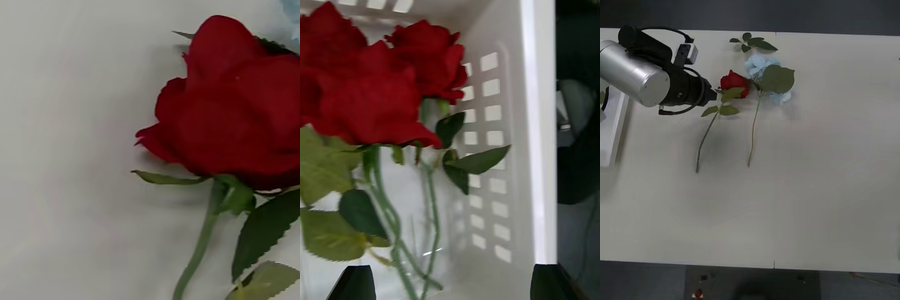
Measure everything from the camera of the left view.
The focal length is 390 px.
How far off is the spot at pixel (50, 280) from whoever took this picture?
The spot at pixel (50, 280) sits about 185 mm away.
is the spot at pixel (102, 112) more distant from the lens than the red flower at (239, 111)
Yep
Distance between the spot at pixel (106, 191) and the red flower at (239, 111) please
About 80 mm apart.
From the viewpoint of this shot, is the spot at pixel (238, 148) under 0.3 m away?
Yep
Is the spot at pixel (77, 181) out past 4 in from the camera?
Yep
